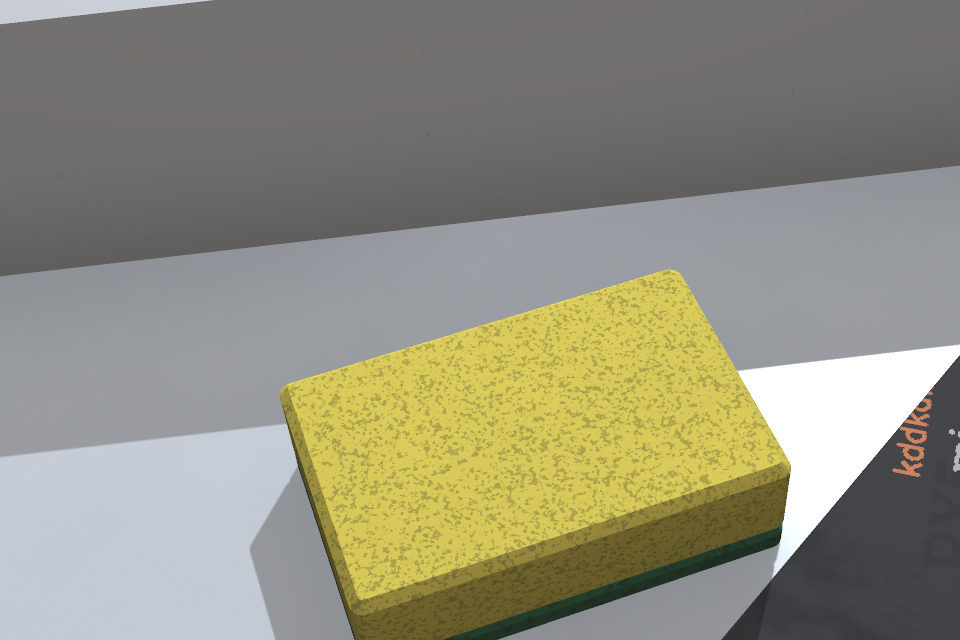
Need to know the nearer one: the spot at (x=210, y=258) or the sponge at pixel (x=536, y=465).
Pretty sure it's the sponge at pixel (x=536, y=465).
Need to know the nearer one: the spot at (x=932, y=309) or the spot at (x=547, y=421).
Pretty sure it's the spot at (x=547, y=421).
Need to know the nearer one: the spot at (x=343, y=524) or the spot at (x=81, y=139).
Pretty sure it's the spot at (x=343, y=524).
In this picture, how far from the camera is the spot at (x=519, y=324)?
Approximately 0.335m.
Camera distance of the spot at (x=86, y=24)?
Its depth is about 0.337m.
